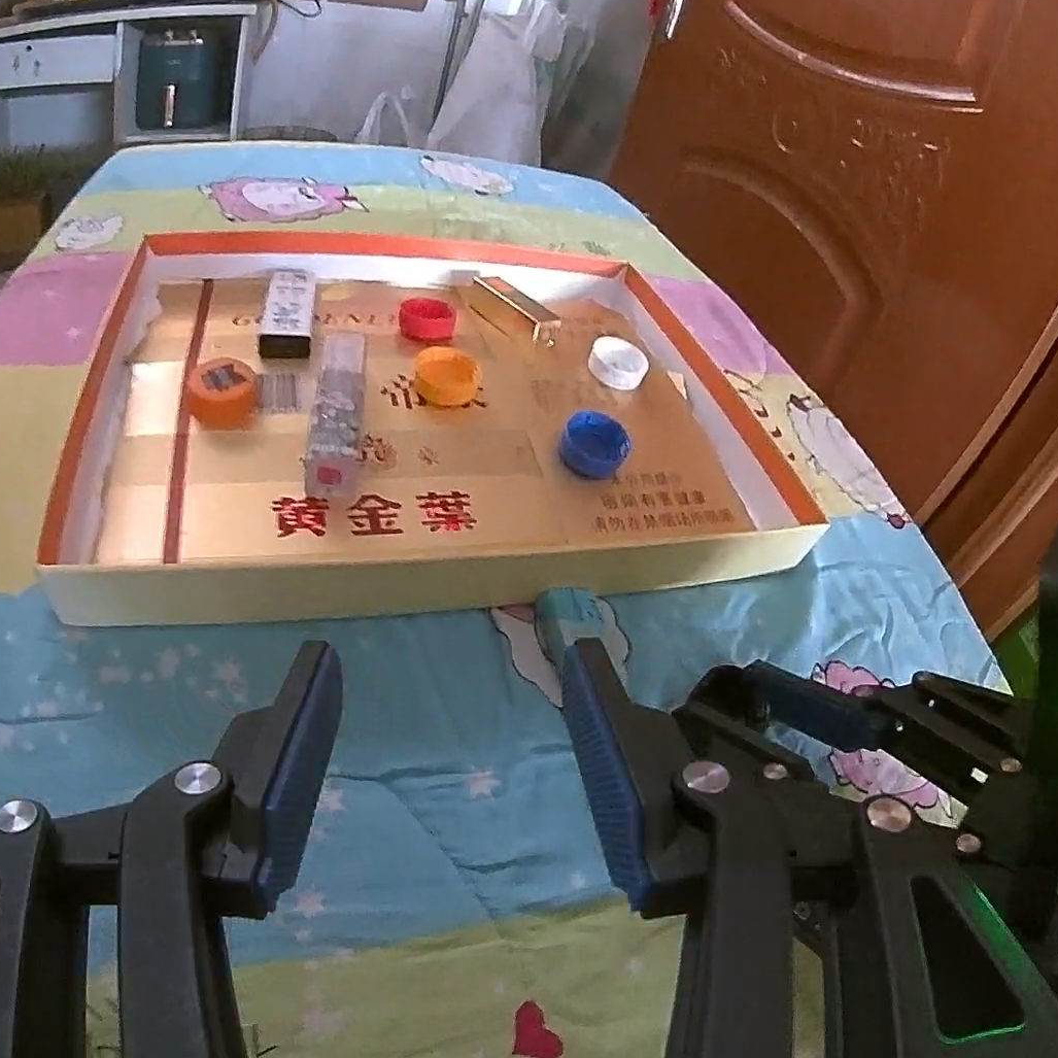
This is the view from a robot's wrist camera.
- Does the blue cap at (596,444) measure narrower than 1 cm?
(a) No
(b) Yes
- (a) No
- Moving the red cap at (424,318) toward the white cap at (619,365): is that a move to the left or to the right in this view?
(a) left
(b) right
- (b) right
- Which direction, right or left, gets the red cap at (424,318) over to the blue cap at (596,444)?
(a) left
(b) right
- (b) right
